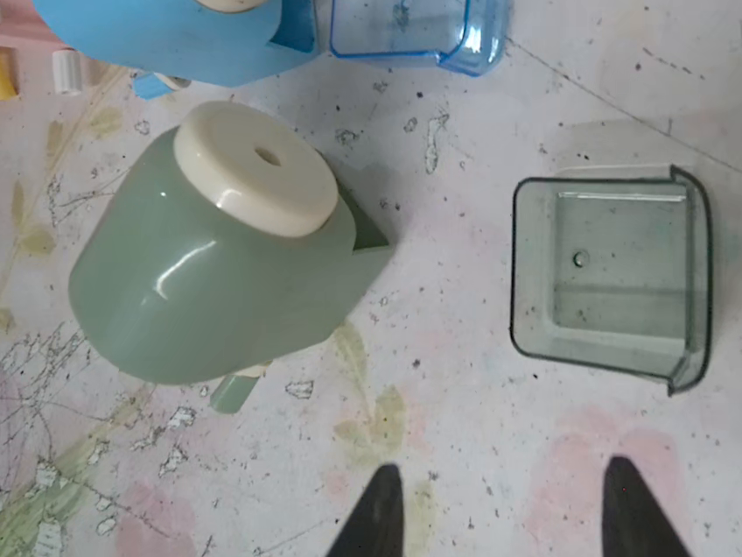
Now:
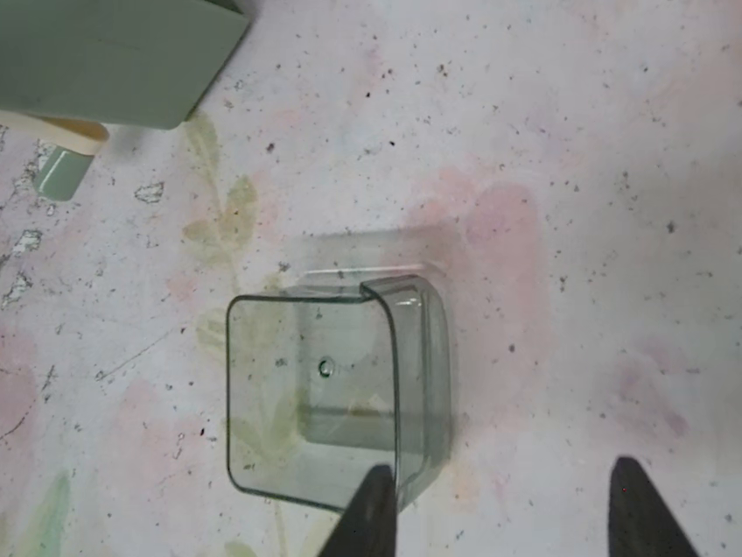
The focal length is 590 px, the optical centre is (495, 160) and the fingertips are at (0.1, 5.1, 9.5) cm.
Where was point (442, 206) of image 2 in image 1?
[586, 441]
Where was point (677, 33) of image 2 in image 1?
out of view
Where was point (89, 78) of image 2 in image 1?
[267, 338]
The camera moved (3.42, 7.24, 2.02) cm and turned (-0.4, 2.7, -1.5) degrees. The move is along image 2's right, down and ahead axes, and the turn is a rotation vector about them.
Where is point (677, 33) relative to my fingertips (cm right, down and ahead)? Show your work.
In image 1: out of view, so can't triangulate
Depth by eye: about 15.3 cm
Right of the camera: about 4.7 cm
Down from the camera: about -3.1 cm
Offset = (right, down, depth) - fingertips = (4.7, -3.1, 15.3) - (0.1, 5.1, 9.5) = (4.6, -8.2, 5.8) cm
Between the fingers? no
